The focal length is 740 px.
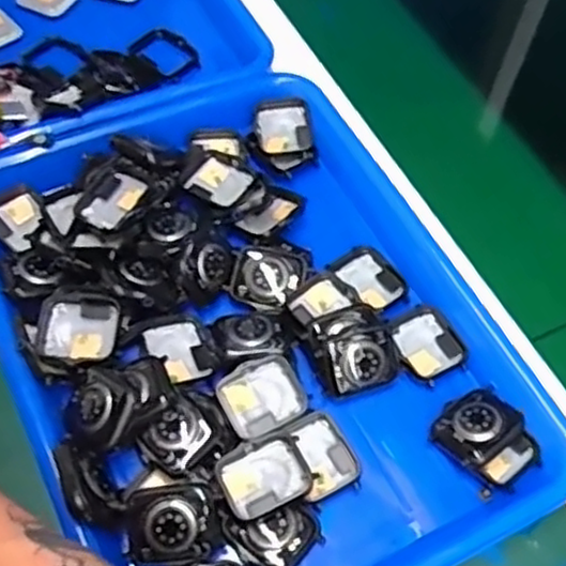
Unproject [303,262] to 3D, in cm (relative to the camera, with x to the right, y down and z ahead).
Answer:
(1.2, -1.2, 44.0)

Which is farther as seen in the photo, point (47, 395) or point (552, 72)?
point (552, 72)

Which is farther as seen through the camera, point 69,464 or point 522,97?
point 522,97

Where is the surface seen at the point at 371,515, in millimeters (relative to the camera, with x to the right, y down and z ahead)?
(46, 120, 373)

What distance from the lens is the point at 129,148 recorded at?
1.484 feet

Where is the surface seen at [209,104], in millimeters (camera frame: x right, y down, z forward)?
(-49, -118, 499)

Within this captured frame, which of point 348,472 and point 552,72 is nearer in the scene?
point 348,472

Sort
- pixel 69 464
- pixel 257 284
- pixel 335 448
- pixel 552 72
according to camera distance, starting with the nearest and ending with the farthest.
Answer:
pixel 69 464 → pixel 335 448 → pixel 257 284 → pixel 552 72

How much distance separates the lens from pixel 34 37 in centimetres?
55.7

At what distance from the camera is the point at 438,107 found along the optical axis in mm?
1032

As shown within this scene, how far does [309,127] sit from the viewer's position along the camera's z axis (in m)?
0.492

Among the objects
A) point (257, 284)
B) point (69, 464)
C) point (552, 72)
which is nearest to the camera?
point (69, 464)

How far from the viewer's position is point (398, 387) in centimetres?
40.9

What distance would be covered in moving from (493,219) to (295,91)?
615mm

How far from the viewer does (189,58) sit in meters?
0.544

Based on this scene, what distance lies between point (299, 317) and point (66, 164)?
0.580 ft

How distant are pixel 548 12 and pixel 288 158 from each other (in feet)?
1.868

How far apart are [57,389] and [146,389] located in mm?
49

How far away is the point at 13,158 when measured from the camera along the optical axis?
1.510 ft

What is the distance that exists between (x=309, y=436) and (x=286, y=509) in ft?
0.141

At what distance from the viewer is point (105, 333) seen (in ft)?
1.319

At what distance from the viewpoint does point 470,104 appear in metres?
1.029

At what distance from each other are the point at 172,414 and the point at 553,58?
0.750m
